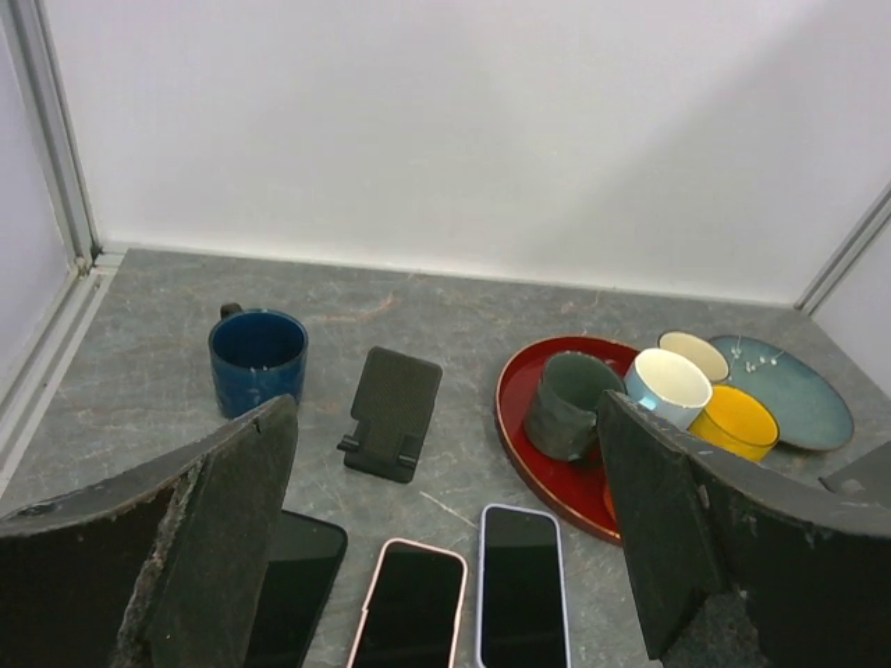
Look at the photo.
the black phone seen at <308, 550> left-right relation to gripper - Left
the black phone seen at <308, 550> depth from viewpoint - 45.1 cm
